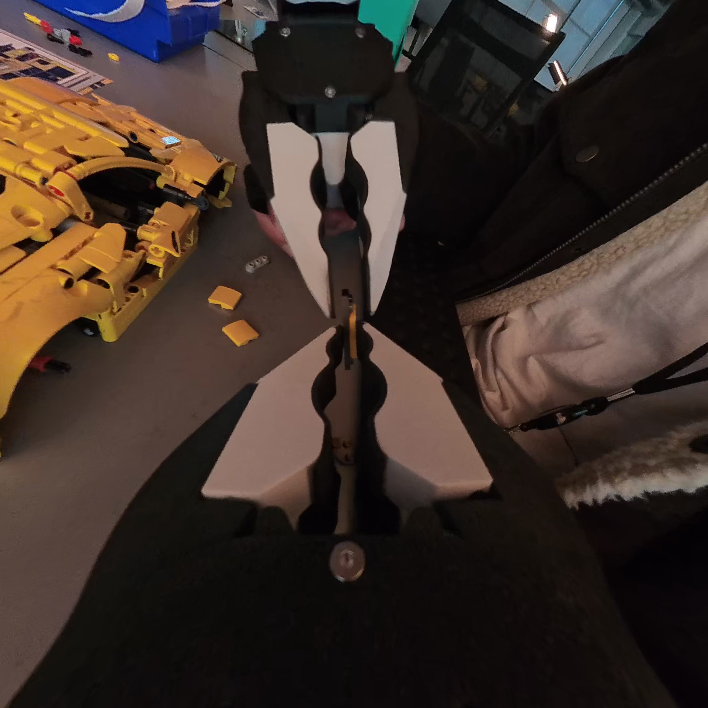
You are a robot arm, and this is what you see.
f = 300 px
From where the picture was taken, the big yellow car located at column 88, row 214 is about 5.7 in away.
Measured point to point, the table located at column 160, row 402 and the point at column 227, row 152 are 12.0 in apart.
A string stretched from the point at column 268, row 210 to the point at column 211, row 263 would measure 3.0 in.
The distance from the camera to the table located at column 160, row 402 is 6.1 in.
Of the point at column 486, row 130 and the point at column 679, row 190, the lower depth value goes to the point at column 679, row 190.
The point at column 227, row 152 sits 12.9 in from the camera.
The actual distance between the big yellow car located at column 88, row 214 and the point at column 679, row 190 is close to 14.0 in.
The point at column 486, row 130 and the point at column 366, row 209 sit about 46.1 in from each other.
